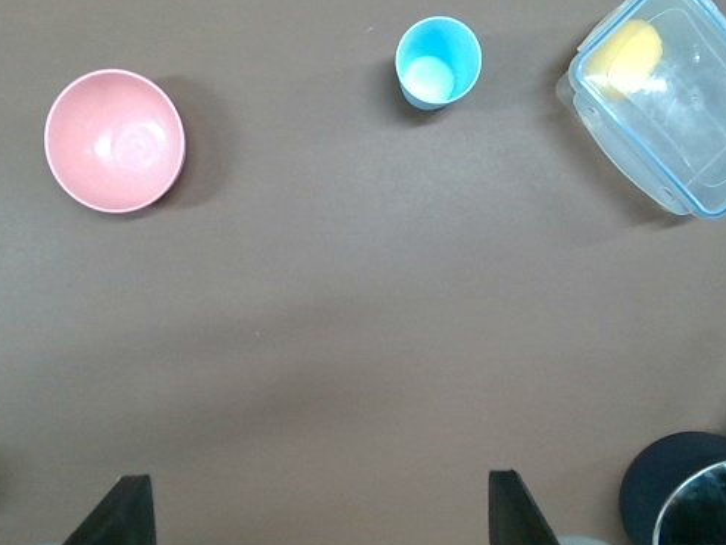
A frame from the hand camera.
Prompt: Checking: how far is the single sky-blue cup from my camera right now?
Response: around 57.5 cm

